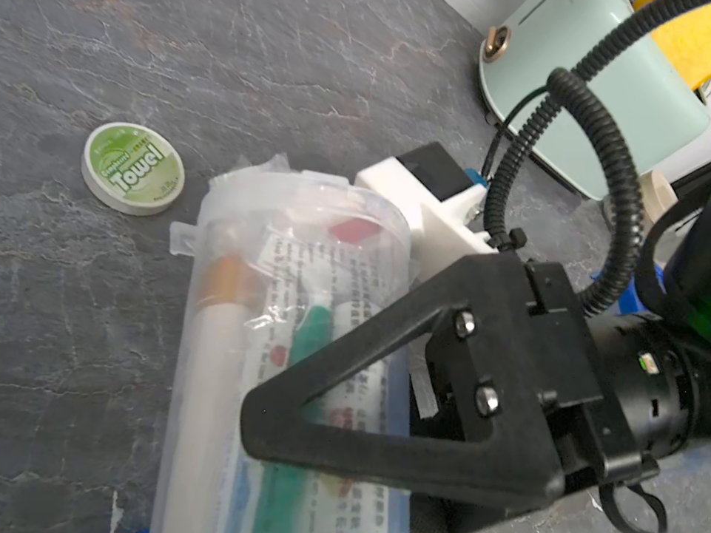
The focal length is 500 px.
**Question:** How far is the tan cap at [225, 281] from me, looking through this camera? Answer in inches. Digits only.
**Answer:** 6.4

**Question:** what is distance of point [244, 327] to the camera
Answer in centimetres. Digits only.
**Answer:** 15.3

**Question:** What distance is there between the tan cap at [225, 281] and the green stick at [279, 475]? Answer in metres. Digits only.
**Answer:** 0.060

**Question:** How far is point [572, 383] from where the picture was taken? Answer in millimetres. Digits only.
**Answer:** 127

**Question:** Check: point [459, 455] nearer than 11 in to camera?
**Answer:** Yes

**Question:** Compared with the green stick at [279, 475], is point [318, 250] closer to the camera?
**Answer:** No

